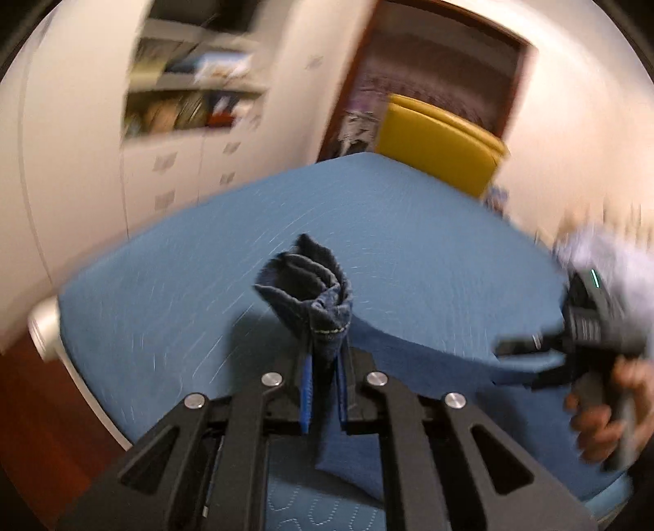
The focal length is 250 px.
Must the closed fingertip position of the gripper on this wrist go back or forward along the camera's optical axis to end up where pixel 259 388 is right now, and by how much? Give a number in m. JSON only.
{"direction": "back", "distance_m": 0.052}

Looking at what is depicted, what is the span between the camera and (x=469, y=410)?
63 millimetres

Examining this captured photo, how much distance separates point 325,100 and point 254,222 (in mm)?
2214

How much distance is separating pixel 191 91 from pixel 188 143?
0.291m

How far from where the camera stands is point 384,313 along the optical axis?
1.076 ft

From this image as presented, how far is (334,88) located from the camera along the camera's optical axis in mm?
1950

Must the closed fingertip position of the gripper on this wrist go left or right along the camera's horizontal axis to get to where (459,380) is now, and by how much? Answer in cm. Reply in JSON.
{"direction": "right", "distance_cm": 14.5}

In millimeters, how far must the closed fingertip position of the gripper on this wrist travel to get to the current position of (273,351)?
123

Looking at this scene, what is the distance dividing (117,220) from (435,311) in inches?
51.27

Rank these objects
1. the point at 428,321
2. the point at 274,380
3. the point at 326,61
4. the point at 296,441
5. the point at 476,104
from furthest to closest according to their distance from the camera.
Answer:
the point at 476,104 → the point at 326,61 → the point at 428,321 → the point at 296,441 → the point at 274,380

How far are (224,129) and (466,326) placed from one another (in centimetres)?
151.9

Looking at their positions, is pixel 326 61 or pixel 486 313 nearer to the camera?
pixel 486 313

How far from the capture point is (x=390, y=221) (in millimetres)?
589

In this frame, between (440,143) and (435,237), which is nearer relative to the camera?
(435,237)

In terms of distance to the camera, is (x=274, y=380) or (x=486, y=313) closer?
(x=274, y=380)

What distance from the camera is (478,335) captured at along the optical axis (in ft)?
1.150

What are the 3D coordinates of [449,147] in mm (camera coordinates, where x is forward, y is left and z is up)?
(1281, -759, 741)

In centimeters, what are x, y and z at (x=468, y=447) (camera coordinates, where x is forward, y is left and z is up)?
(4.9, -4.0, -5.1)

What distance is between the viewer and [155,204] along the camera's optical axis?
1063 mm

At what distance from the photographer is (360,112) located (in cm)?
237.8

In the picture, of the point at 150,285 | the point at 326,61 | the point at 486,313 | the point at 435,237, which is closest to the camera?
the point at 150,285

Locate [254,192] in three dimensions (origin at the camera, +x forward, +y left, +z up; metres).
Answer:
(0.490, 0.146, 0.156)

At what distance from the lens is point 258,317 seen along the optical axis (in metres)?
0.259

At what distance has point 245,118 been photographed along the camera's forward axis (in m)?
1.341

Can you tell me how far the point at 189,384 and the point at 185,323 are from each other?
0.222ft

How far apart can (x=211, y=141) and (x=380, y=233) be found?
1.220 metres

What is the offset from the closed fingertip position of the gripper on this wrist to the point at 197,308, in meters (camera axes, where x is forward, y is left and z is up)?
(0.112, 0.136, -0.008)
